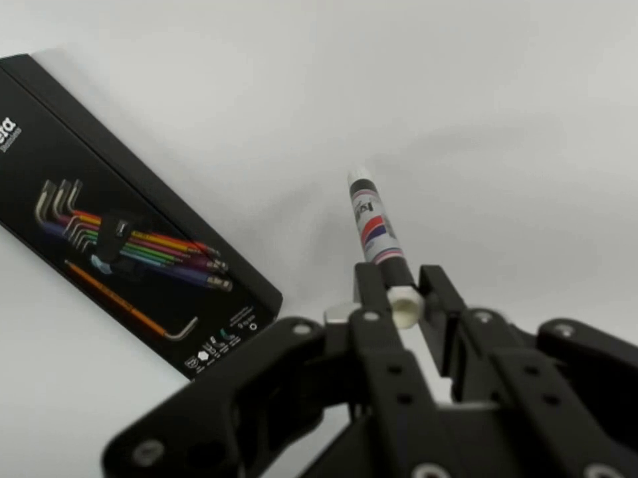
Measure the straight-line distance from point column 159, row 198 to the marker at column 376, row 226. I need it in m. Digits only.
0.188
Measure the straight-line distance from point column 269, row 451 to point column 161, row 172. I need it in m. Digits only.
0.282
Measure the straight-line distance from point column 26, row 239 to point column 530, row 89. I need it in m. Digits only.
0.357
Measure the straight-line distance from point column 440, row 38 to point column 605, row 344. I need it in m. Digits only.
0.245
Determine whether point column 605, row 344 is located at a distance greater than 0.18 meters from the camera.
No.
